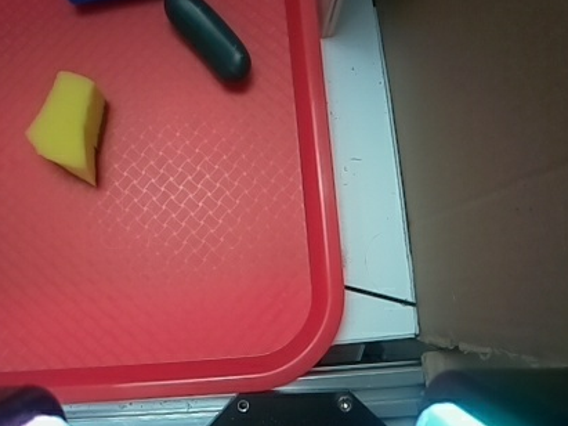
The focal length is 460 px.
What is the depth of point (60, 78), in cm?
29.9
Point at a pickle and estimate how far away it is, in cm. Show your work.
Location: (207, 36)
Edge pixels: (191, 49), (223, 21)
Span in pixels = √((223 - 191)² + (49 - 21)²) = 43 px
Real span ≈ 2.8 cm
Distance from the camera = focal length × real span / span in pixels = 460 × 2.8 / 43 = 30.0 cm
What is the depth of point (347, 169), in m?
0.311
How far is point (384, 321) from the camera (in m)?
0.305
